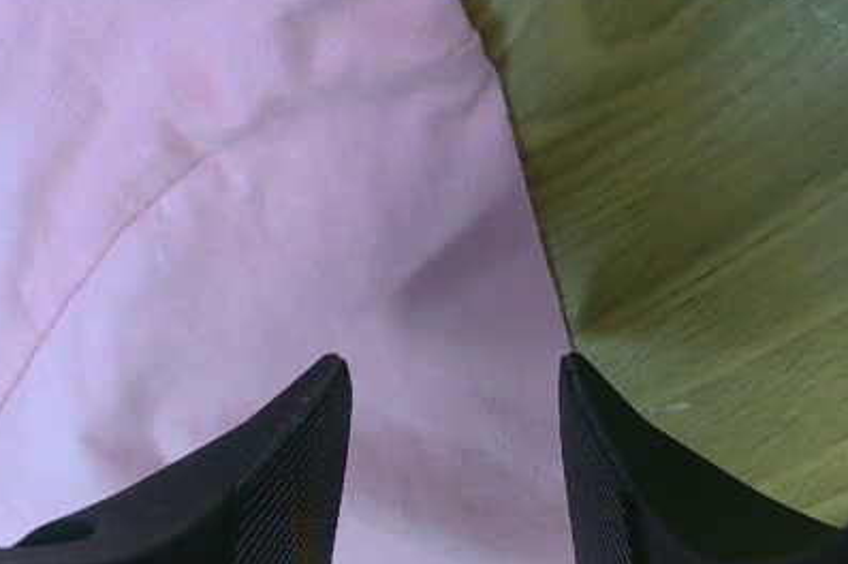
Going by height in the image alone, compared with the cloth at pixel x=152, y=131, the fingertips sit lower.
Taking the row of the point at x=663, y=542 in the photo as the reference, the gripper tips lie above it.
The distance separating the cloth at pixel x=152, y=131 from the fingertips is 7 cm.
